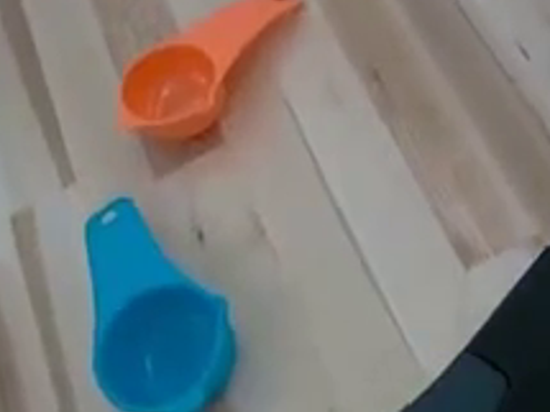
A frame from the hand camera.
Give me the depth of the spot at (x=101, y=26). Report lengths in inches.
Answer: 23.4in.
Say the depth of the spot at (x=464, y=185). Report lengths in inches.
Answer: 17.9in.
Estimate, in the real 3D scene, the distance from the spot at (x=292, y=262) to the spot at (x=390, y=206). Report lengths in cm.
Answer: 6.1cm.
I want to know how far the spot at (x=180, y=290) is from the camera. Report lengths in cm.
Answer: 45.0cm.
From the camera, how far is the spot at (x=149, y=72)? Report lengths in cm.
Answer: 53.0cm.
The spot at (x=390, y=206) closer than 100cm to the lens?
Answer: Yes.
